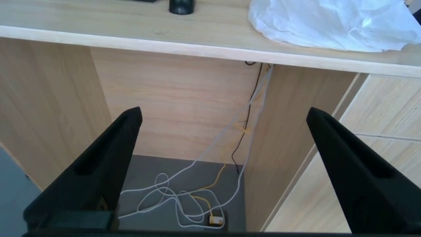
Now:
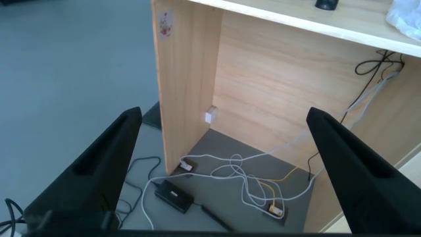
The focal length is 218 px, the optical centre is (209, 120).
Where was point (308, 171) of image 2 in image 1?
[235, 164]
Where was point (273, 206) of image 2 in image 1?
[212, 216]
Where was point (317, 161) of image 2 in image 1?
[240, 153]
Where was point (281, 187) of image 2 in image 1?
[216, 192]
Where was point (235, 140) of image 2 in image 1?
[156, 158]
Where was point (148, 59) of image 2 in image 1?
hidden
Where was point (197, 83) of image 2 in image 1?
[80, 117]
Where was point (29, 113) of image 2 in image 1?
out of view
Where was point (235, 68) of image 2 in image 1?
[124, 84]
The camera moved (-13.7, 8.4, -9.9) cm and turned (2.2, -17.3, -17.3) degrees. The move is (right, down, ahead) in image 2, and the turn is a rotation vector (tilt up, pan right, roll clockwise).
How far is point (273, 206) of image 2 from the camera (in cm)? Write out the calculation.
Match in image 1: (212, 216)
Lens distortion: small
With the camera's turn undone = (212, 216) rotated by (-2.2, 17.3, 17.3) degrees = (247, 236)
Parallax in y = 236 - 206 = 30 px
Pixels from centre = 236 - 120 = 116 px
Depth = (focal length * move down - pixels from centre * move ahead) / parallax = (218 * 8.4 - 116 * (-9.9)) / 30 = (1831.2 - (-1148.4)) / 30 = 2979.6 / 30 = 99.3 cm
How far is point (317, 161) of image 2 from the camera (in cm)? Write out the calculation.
Match in image 1: (240, 153)
Lens distortion: small
With the camera's turn undone = (240, 153) rotated by (-2.2, 17.3, 17.3) degrees = (298, 184)
Parallax in y = 184 - 161 = 23 px
Pixels from centre = 184 - 120 = 64 px
Depth = (focal length * move down - pixels from centre * move ahead) / parallax = (218 * 8.4 - 64 * (-9.9)) / 23 = (1831.2 - (-633.6)) / 23 = 2464.8 / 23 = 107.2 cm
